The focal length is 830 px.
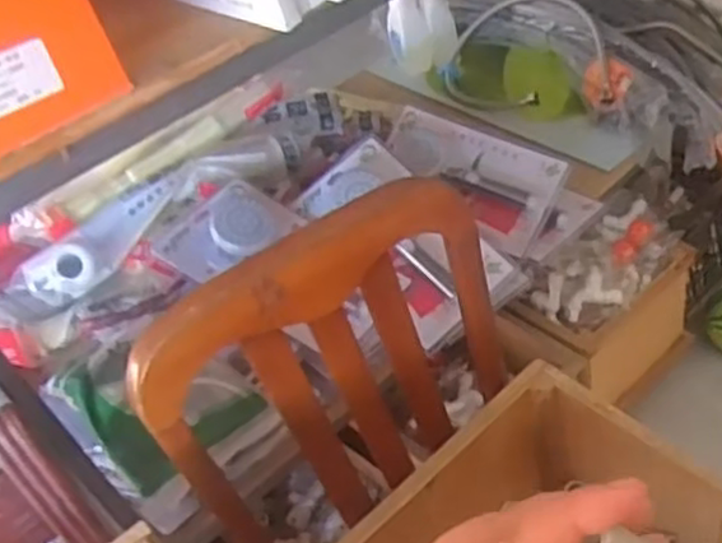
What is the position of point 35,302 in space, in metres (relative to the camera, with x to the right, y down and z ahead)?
(-0.426, 0.053, 1.272)

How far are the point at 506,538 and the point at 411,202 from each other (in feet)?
1.764

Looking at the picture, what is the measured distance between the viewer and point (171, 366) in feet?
2.236

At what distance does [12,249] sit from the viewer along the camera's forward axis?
1367mm

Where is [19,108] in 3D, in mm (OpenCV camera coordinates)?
(-243, -114, 718)

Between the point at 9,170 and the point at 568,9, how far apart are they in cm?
115.8

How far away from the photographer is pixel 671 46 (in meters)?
1.519

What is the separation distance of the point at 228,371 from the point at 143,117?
12.97 inches

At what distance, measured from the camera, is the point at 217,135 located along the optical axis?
1390 millimetres

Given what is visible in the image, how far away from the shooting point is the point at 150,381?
67.9 centimetres

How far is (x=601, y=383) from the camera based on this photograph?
4.722 feet

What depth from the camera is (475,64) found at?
69.61 inches

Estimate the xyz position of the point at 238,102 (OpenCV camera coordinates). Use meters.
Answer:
(-0.172, -0.254, 1.421)

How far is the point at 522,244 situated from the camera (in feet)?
3.990

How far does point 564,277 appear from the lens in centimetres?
143.8

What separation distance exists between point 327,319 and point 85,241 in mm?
635
